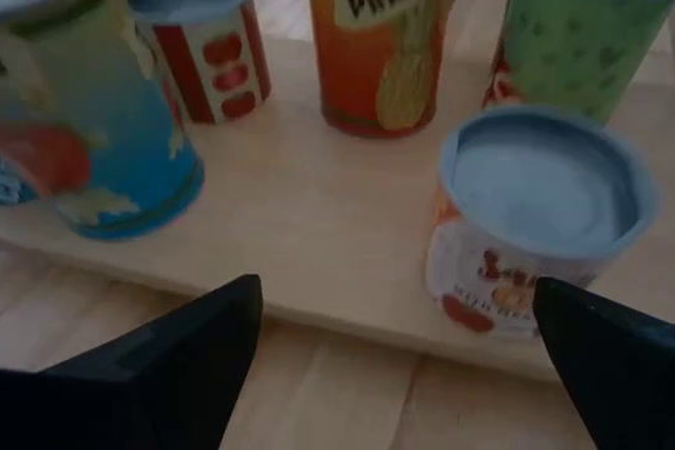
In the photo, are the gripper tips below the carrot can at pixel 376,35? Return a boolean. True.
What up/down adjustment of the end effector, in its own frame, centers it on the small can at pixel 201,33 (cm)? Up: 7.8 cm.
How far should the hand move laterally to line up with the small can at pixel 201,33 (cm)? Left: 9.2 cm.
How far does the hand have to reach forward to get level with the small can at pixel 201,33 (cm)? 11.7 cm.
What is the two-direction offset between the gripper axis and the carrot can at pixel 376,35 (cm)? Left: 0.8 cm and up: 7.5 cm.
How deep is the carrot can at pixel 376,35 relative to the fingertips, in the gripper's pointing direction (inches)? 4.0 in.
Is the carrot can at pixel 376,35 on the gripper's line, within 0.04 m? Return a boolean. False
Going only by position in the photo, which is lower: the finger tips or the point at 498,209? The finger tips.
